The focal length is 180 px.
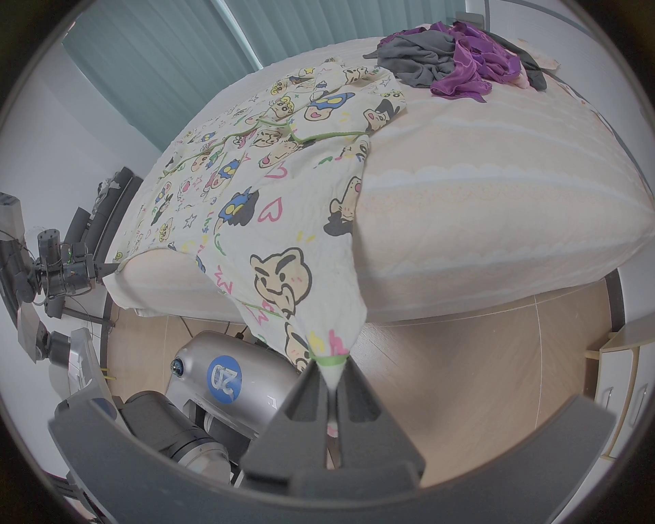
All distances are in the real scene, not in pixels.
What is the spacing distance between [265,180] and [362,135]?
10.3 cm

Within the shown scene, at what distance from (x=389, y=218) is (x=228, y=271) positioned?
12.4 cm

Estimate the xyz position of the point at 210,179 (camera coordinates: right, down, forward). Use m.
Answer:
(-0.159, -0.114, 0.203)

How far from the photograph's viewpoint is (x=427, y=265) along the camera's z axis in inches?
5.03

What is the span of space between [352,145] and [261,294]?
144 mm

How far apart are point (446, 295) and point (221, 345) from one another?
41.6 cm

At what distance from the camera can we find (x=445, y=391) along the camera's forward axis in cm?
36.0

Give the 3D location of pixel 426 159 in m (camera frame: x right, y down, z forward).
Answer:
(0.085, -0.087, 0.124)

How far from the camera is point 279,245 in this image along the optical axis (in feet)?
0.339

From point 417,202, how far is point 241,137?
0.942 feet

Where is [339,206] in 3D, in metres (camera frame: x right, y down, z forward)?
(0.009, -0.036, 0.111)

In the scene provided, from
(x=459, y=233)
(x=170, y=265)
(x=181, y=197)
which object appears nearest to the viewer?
(x=459, y=233)

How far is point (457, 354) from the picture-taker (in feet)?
1.291

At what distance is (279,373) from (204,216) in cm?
28.2

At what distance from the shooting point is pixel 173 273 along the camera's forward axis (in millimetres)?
193

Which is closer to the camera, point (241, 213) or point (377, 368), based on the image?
point (241, 213)

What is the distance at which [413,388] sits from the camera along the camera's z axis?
39.3cm

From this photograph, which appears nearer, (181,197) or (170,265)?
(170,265)

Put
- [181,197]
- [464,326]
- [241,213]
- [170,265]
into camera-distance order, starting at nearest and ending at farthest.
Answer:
1. [241,213]
2. [170,265]
3. [181,197]
4. [464,326]

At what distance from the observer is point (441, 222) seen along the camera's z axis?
11.0 centimetres

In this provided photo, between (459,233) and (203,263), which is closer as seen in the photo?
(459,233)

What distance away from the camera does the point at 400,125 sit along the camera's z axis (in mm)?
149

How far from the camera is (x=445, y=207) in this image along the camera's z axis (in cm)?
10.9
